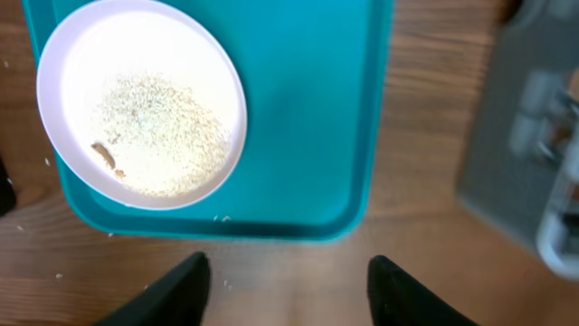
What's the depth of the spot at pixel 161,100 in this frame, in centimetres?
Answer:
27.1 cm.
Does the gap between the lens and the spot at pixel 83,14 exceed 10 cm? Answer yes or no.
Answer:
Yes.
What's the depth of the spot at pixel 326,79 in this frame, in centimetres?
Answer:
26.8 cm.
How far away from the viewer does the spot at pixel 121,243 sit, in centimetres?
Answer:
33.1 cm.
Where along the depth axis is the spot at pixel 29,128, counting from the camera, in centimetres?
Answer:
29.0 cm.
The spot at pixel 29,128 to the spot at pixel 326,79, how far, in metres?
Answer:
0.297 m.
